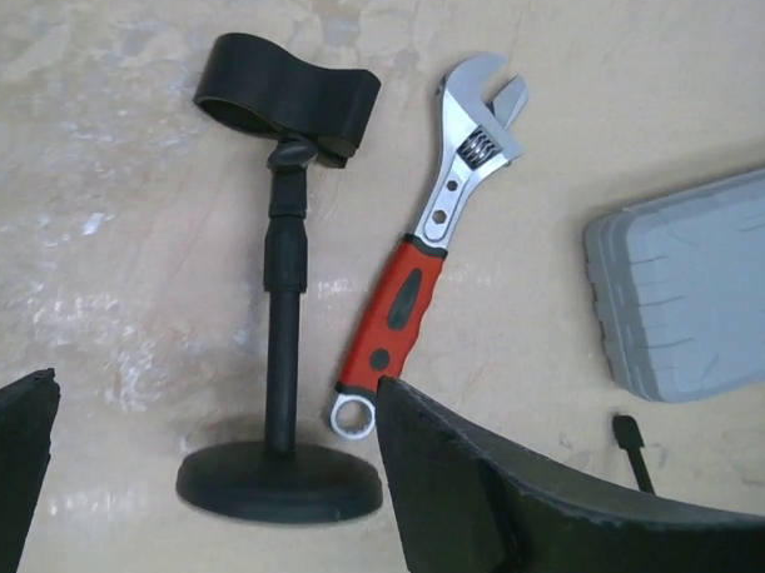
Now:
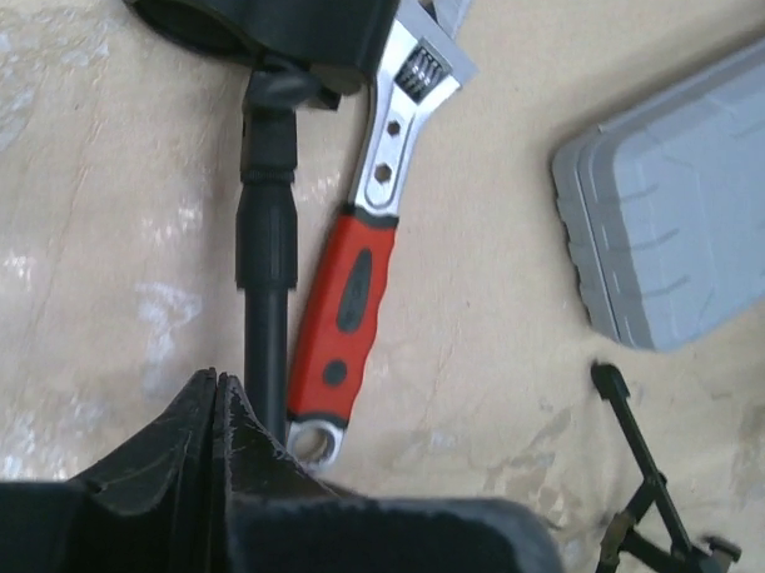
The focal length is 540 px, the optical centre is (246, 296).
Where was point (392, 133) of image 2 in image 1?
[450, 188]
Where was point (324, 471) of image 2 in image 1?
[358, 442]
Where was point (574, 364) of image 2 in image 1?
[596, 411]
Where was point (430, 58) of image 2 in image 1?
[486, 139]
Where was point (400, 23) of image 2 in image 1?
[464, 113]
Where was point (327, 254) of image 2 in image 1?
[386, 269]
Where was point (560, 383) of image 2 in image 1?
[581, 425]
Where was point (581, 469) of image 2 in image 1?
hidden
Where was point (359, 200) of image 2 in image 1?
[418, 233]
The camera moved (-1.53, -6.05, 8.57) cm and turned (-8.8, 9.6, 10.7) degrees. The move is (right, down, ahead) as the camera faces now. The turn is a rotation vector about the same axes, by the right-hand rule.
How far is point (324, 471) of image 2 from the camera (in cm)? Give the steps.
Same point in image 1: (358, 442)
Lens distortion: small
With the camera's turn undone = (358, 442) rotated by (8.8, -9.6, -10.7) degrees = (281, 340)
Parallax in y = 340 − 471 = -131 px
Pixels from centre = 340 − 296 = 44 px
Depth = (focal length × move down − pixels from centre × move ahead) ÷ parallax = (540 × (-6.05) − 44 × 8.57) ÷ (-131) = (-3267 − 377.08) ÷ (-131) = -3644.08 ÷ (-131) = 27.8 cm
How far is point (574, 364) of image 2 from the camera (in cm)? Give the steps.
Same point in image 1: (596, 411)
Lens distortion: small
With the camera's turn undone = (596, 411) rotated by (8.8, -9.6, -10.7) degrees = (482, 268)
Parallax in y = 268 − 364 = -96 px
Pixels from centre = 268 − 296 = -28 px
Depth = (focal length × move down − pixels from centre × move ahead) ÷ parallax = (540 × (-6.05) − (-28) × 8.57) ÷ (-96) = (-3267 − (-239.96)) ÷ (-96) = -3027.04 ÷ (-96) = 31.5 cm
